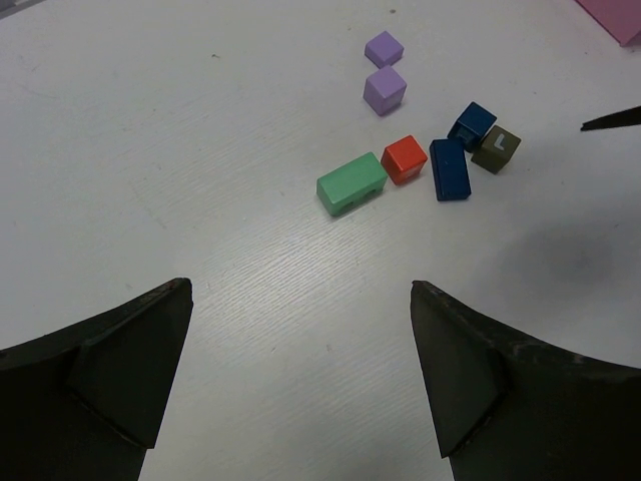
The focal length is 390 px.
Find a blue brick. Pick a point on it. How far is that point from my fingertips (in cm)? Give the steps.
Where the fingertips would meet: pixel (298, 288), depth ≈ 14.9 cm
Blue brick: pixel (475, 120), depth ≈ 37.4 cm
Ahead = object depth - fingertip depth = 37.4 - 14.9 = 22.5 cm
Right of the fingertips ≈ 16.0 cm
Down from the fingertips ≈ -13.5 cm
Total distance = √(ahead² + right² + down²) = √(22.5² + 16.0² + (-13.5)²) = 30.7 cm
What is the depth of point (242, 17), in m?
0.44
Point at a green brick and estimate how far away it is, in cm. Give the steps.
Position in the image: (348, 185)
Edge pixels: (321, 200), (382, 168)
Apparent span = √((382 - 321)² + (200 - 168)²) = 69 px
Physical span ≈ 6.3 cm
Distance = focal length · physical span / apparent span = 390 · 6.3 / 69 = 35.6 cm
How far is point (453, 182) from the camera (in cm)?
37.3
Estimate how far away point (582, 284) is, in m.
0.36
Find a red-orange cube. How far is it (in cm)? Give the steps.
Position in the image: (404, 159)
Edge pixels: (387, 170), (421, 148)
Apparent span = √((421 - 387)² + (170 - 148)²) = 40 px
Physical span ≈ 3.7 cm
Distance = focal length · physical span / apparent span = 390 · 3.7 / 40 = 36.1 cm
